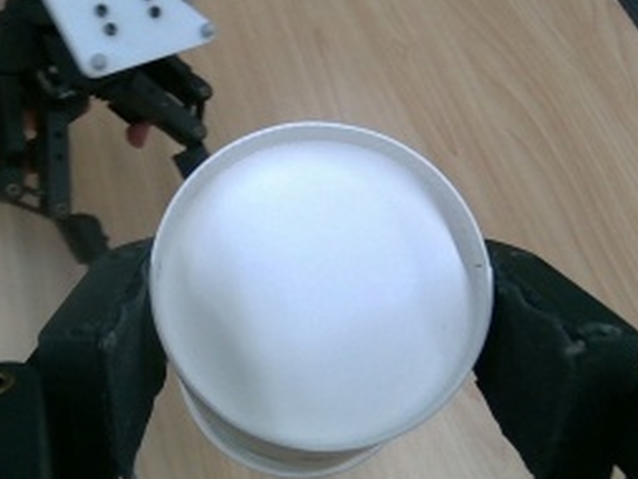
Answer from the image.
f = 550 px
the white paper cup range from camera: 4 inches.
the white paper cup width (real): 2 inches.
